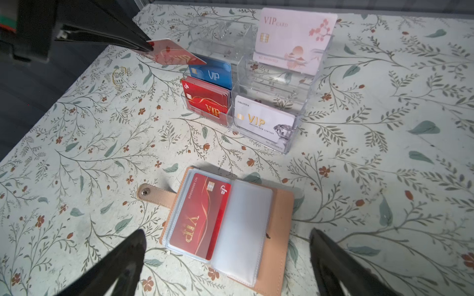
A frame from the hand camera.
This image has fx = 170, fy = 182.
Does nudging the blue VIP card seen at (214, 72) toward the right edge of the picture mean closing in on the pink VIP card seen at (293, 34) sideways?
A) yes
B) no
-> A) yes
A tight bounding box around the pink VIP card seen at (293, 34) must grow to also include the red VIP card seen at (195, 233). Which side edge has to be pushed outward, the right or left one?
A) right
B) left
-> B) left
